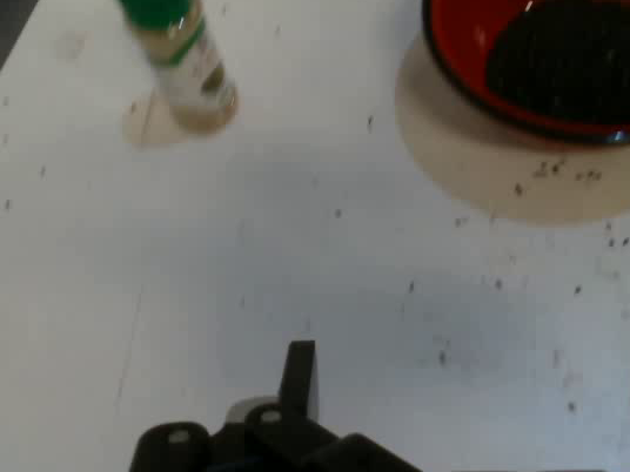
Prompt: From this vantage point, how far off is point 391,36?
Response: 16.1 inches

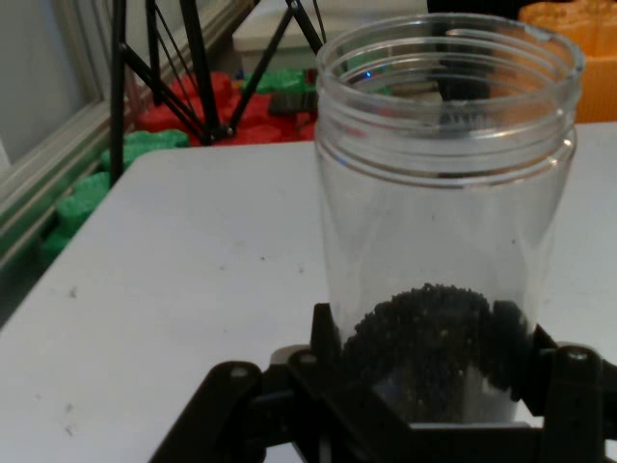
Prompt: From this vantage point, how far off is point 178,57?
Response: 48.8 inches

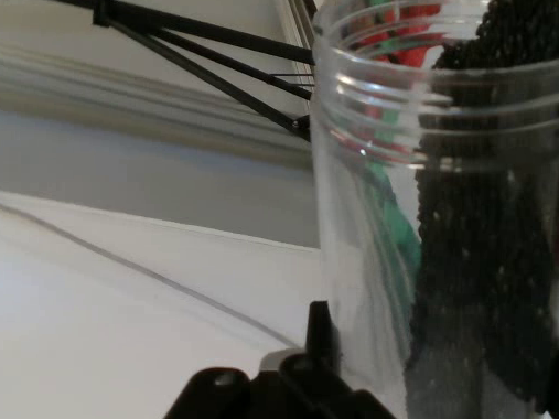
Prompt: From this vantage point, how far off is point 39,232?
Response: 35.6 inches

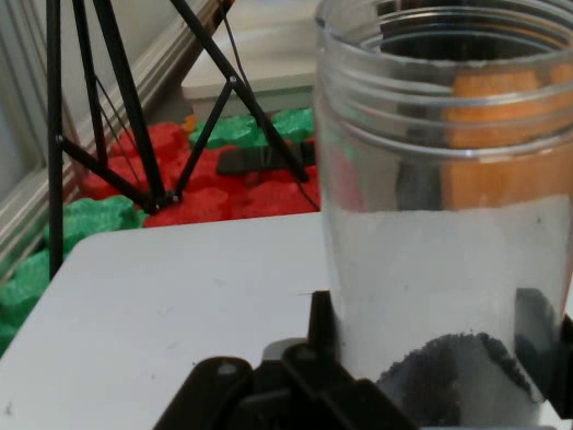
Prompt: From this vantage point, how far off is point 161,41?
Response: 74.0 inches

